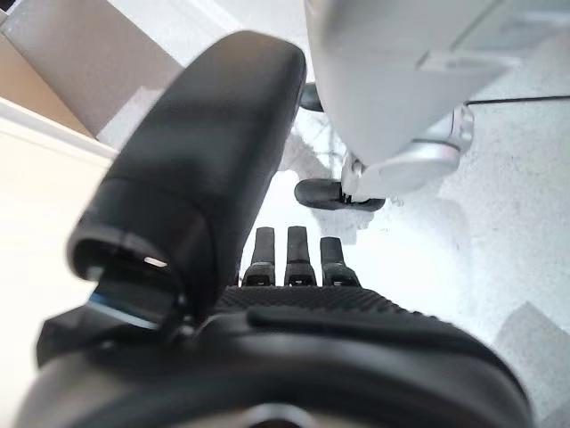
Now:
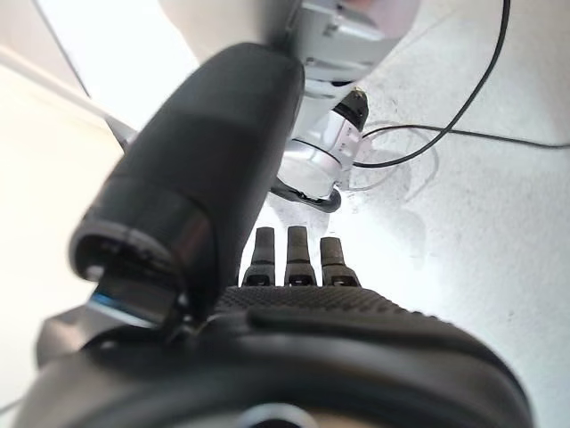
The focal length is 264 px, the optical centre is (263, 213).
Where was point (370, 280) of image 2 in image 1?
[433, 272]
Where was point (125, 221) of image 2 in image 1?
on the gripper
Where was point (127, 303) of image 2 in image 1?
on the gripper
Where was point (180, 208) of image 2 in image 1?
on the gripper
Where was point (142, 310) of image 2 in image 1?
on the gripper
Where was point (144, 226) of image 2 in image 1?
on the gripper
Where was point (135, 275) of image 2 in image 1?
on the gripper
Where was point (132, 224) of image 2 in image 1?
on the gripper
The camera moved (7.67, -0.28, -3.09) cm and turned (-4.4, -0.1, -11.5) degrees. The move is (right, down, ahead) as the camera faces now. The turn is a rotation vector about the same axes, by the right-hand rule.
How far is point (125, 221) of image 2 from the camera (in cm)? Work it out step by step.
Same point in image 1: it moves with the camera, so can't triangulate
Estimated depth ≈ 4.7 cm
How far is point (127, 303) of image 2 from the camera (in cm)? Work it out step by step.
Same point in image 1: it moves with the camera, so can't triangulate
Estimated depth ≈ 5.2 cm
